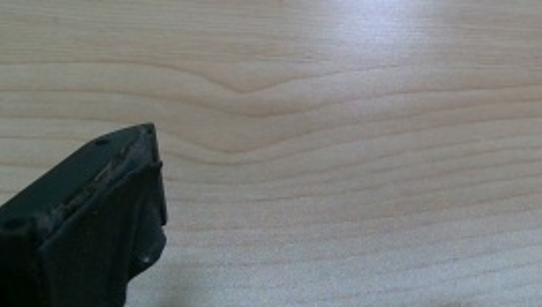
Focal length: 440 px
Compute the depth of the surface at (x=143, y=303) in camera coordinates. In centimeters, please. The surface at (x=143, y=303) sits about 12.5 cm away.
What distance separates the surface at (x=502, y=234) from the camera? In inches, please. Somewhere near 5.5 in.
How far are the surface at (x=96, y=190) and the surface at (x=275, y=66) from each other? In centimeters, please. Estimated: 12.2 cm.
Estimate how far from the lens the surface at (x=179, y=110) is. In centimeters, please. The camera is 16.5 cm from the surface at (x=179, y=110).
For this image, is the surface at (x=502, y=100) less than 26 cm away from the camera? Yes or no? yes
